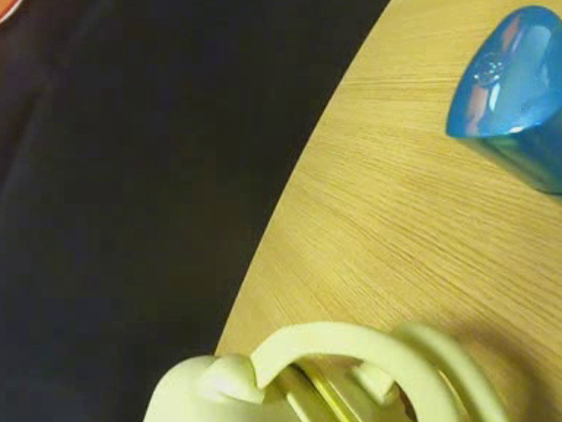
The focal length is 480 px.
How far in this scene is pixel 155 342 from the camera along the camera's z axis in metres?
0.576

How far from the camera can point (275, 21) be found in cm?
50.0

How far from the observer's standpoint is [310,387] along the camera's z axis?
204mm

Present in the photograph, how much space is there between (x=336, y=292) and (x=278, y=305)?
11.0 cm

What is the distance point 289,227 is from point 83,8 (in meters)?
0.363

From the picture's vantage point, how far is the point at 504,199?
0.911 feet

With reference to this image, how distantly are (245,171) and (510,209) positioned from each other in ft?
1.115

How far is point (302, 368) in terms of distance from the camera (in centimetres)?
21.1

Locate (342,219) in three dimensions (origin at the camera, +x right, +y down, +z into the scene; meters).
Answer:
(0.059, 0.009, 0.450)

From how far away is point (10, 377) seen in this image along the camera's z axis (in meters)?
0.490

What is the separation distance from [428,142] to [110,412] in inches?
22.10

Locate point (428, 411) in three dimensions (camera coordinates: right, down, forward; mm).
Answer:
(47, 75, 135)

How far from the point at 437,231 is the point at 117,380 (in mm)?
475

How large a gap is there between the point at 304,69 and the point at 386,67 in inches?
3.96

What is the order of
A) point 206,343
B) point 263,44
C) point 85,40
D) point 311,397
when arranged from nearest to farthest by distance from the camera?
point 311,397, point 85,40, point 263,44, point 206,343

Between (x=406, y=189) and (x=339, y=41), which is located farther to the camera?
(x=339, y=41)

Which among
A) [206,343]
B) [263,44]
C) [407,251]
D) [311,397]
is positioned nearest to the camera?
[311,397]

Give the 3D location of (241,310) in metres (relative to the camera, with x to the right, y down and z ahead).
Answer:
(-0.054, 0.142, 0.588)

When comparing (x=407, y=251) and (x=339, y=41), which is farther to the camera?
(x=339, y=41)

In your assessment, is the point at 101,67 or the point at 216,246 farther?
the point at 216,246

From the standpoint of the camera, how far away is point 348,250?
42.3cm

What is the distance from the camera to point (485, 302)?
0.257 m

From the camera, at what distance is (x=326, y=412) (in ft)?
0.619
